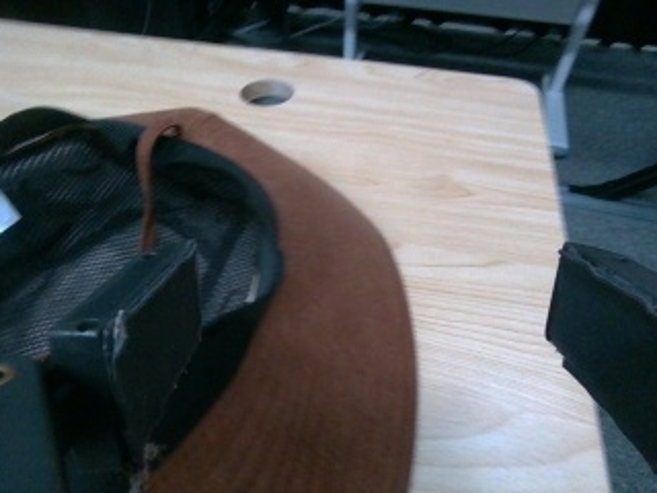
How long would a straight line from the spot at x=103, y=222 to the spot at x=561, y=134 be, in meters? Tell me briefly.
Taking depth into account, the spot at x=103, y=222 and the spot at x=561, y=134 are 1.424 meters apart.
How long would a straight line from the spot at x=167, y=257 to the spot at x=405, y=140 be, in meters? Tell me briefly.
Taking depth into account, the spot at x=167, y=257 and the spot at x=405, y=140 are 0.308 meters apart.
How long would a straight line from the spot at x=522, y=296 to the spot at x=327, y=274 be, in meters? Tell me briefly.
Taking depth into account, the spot at x=522, y=296 and the spot at x=327, y=274 are 0.116 meters apart.
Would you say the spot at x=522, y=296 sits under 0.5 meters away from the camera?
yes
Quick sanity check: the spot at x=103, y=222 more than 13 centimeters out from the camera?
yes
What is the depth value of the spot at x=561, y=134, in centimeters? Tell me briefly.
Looking through the camera, the spot at x=561, y=134 is about 135.7 centimeters away.
